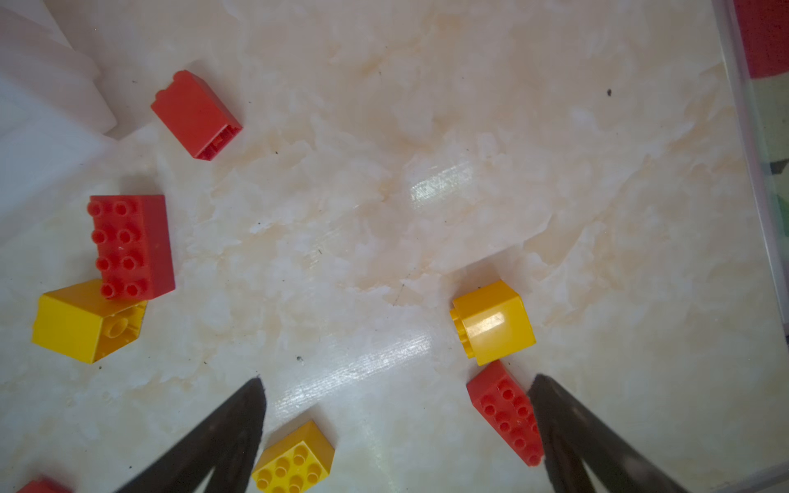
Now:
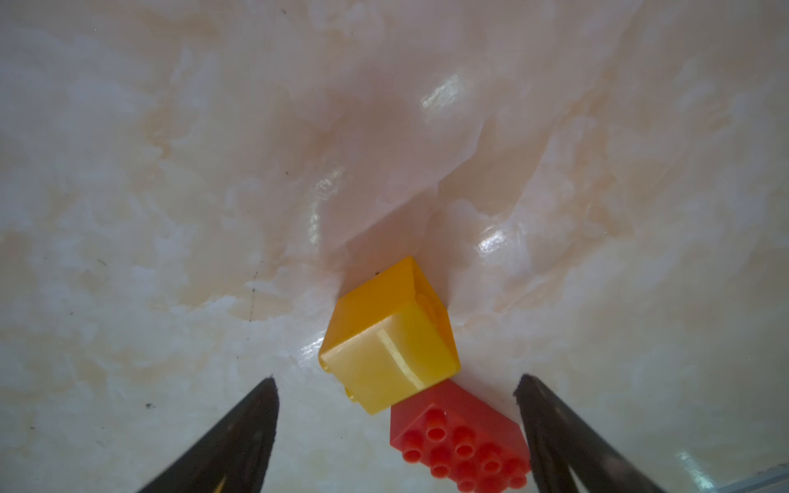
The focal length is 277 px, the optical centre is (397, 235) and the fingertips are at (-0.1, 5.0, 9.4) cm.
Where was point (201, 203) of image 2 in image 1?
[392, 229]
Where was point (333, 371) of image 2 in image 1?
[465, 331]
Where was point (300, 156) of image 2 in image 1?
[455, 214]
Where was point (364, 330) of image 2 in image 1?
[489, 310]
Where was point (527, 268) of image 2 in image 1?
[565, 300]
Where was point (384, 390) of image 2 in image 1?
[493, 347]
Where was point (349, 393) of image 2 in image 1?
[468, 350]
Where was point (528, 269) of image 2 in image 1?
[565, 301]
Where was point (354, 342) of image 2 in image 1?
[481, 316]
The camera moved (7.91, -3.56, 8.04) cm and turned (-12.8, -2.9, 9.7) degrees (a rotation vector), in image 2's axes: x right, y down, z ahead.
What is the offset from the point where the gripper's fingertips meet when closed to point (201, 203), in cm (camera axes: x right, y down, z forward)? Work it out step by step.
In image 1: (392, 229)
Lens distortion: small
Corrected for the turn = (392, 229) rotated by (12.8, 2.9, -9.7) degrees = (400, 166)
Parallax in x = 400 − 201 = 199 px
Pixels from centre = 400 − 397 = 3 px
Depth = (focal length × move right − pixels from centre × move ahead) ÷ parallax = (277 × 7.91 − 3 × 8.04) ÷ 199 = (2191.07 − 24.12) ÷ 199 = 2166.95 ÷ 199 = 10.9 cm
Right of the camera = (x − centre x) × depth ÷ focal length = (201 − 397) × 10.9 ÷ 277 = -7.7 cm
Down from the camera = (y − centre y) × depth ÷ focal length = (203 − 235) × 10.9 ÷ 277 = -1.3 cm
Offset = (right, down, depth) − fingertips = (-7.7, -1.3, 10.9) − (-0.1, 5.0, 9.4) = (-7.6, -6.3, 1.5) cm
Between the fingers? no
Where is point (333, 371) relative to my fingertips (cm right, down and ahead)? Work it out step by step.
In image 1: (465, 331)
Lens distortion: small
Corrected for the turn = (465, 331) rotated by (12.8, 2.9, -9.7) degrees = (486, 253)
Parallax in x = 486 − 333 = 153 px
Pixels from centre = 486 − 397 = 89 px
Depth = (focal length × move right − pixels from centre × move ahead) ÷ parallax = (277 × 7.91 − 89 × 8.04) ÷ 153 = (2191.07 − 715.56) ÷ 153 = 1475.51 ÷ 153 = 9.6 cm
Right of the camera ≈ -2.2 cm
Down from the camera ≈ 4.4 cm
Offset = (right, down, depth) − fingertips = (-2.2, 4.4, 9.6) − (-0.1, 5.0, 9.4) = (-2.1, -0.6, 0.2) cm
Between the fingers? maybe
